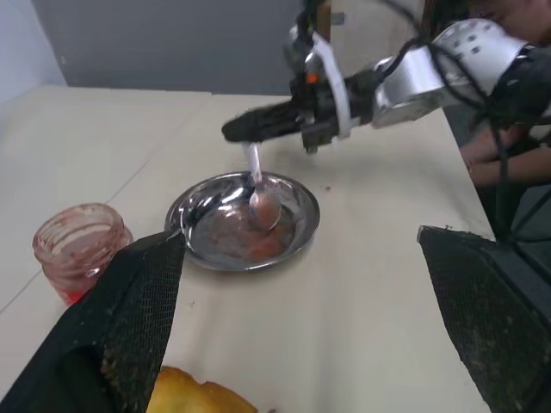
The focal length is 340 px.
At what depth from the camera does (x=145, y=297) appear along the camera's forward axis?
71mm

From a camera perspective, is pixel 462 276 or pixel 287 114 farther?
pixel 287 114

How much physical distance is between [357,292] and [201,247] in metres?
0.14

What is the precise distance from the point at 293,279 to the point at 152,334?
22.0 cm

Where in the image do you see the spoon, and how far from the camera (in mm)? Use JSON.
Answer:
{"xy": [261, 190], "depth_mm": 349}

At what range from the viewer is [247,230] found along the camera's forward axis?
324 mm

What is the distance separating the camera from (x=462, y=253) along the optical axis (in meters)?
0.08

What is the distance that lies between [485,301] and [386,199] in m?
0.31

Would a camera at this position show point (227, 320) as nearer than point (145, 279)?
No

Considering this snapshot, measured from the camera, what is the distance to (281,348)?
24.1 cm

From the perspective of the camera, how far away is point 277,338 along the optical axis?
24.7 centimetres

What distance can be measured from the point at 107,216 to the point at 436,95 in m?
0.28

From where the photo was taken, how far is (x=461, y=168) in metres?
0.41

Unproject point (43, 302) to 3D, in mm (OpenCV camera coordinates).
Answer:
(-186, 75, 272)

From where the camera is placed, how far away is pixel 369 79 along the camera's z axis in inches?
11.59

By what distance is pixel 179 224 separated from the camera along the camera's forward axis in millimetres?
316

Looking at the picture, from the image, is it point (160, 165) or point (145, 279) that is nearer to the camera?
point (145, 279)

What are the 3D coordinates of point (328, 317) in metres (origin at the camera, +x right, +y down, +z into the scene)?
(0.040, 0.082, 0.258)
